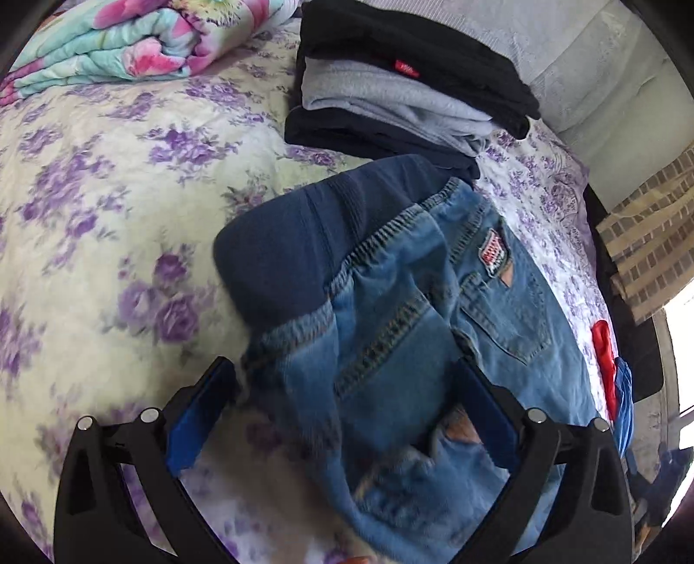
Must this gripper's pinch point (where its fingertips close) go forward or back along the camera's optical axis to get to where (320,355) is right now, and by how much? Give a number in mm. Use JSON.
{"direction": "back", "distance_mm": 47}

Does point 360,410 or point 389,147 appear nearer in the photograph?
point 360,410

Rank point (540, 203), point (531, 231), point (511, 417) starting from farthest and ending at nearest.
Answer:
point (540, 203)
point (531, 231)
point (511, 417)

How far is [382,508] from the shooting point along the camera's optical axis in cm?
7.5

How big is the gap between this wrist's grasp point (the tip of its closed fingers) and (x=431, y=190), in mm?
149

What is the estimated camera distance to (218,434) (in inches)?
3.57

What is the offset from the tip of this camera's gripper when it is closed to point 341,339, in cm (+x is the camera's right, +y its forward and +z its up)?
(0.0, -1.9, 1.2)

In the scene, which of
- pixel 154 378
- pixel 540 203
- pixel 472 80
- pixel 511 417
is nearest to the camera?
pixel 511 417

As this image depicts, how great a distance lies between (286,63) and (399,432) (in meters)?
0.43

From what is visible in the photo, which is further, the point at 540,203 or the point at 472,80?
the point at 540,203

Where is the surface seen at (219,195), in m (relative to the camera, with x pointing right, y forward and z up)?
(-0.075, 0.144, 0.055)

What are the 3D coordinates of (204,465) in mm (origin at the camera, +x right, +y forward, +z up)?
(-58, 81, -75)

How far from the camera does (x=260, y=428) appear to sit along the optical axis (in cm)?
9.9

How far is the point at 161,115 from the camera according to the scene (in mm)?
134

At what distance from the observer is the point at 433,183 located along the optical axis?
20.3cm

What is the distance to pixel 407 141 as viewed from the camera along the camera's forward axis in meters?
0.24

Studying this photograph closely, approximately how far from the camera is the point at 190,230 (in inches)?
4.98

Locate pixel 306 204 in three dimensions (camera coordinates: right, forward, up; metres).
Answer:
(-0.016, 0.113, 0.035)

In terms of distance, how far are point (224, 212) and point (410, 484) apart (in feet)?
0.54

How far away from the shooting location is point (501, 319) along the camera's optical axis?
0.20m

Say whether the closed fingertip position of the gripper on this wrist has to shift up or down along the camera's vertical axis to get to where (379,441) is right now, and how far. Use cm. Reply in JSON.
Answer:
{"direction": "down", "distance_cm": 2.5}

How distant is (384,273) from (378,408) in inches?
2.46

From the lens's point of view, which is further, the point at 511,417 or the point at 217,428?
the point at 217,428

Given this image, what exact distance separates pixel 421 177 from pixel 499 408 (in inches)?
7.18

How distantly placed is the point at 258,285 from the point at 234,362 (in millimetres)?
49

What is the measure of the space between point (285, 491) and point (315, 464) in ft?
0.15

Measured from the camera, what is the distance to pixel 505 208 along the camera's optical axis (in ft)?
1.16
